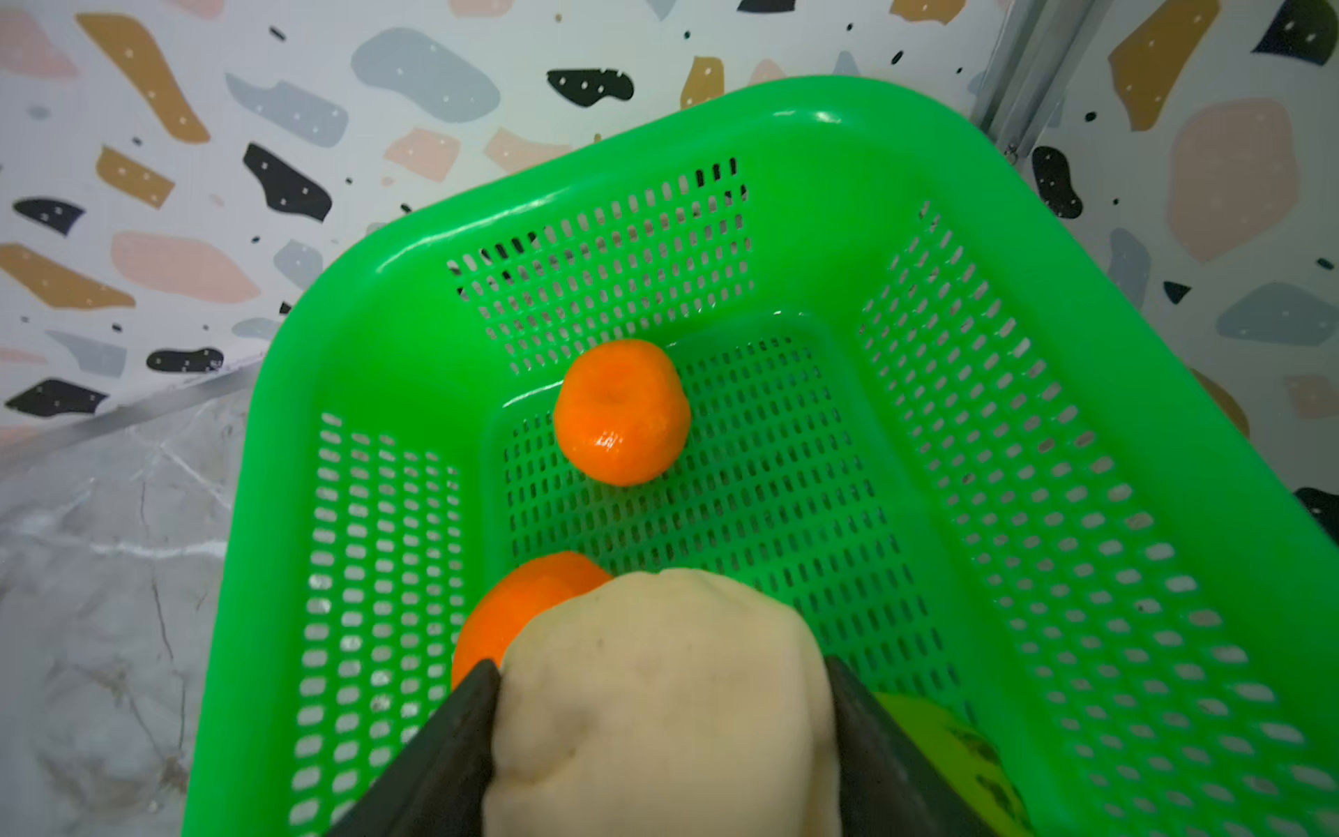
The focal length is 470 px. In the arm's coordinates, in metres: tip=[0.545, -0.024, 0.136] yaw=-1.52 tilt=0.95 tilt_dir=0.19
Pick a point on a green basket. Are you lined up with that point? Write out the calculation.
Green basket: at (797, 123)
Going straight down, the gripper lands at: (712, 680)
Error right in the image ~ 0.049 m
Error up in the image ~ 0.177 m
Image right, in the arm's axes = (cos(yaw), sin(yaw)) = (cos(-1.52), sin(-1.52)) = (0.051, -0.999)
Image up, in the arm's axes = (-sin(yaw), cos(yaw)) = (0.999, 0.051)
Move = error right * image right + error up * image up = 0.049 * (0.051, -0.999) + 0.177 * (0.999, 0.051) = (0.179, -0.040) m
Target = tip + move = (0.545, -0.024) + (0.179, -0.040) = (0.724, -0.064) m
Length of the move = sqrt(0.179**2 + (-0.040)**2) = 0.183 m
Lined up (within 0.02 m)? 0.183 >= 0.02, so no
